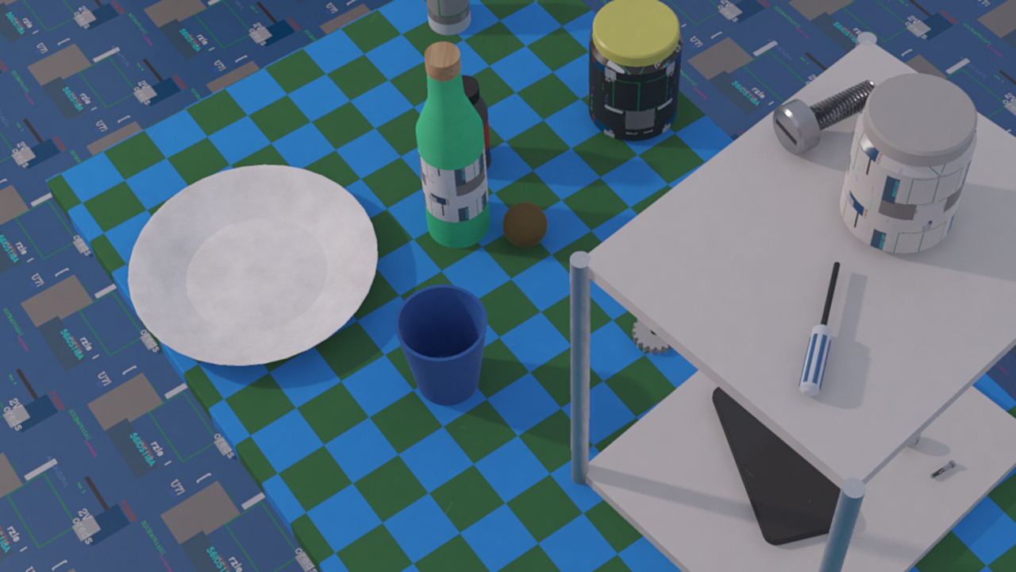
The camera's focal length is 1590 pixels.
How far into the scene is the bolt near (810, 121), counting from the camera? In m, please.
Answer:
1.13
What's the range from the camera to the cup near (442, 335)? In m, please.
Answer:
1.42
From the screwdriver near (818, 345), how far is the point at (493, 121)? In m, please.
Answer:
0.63
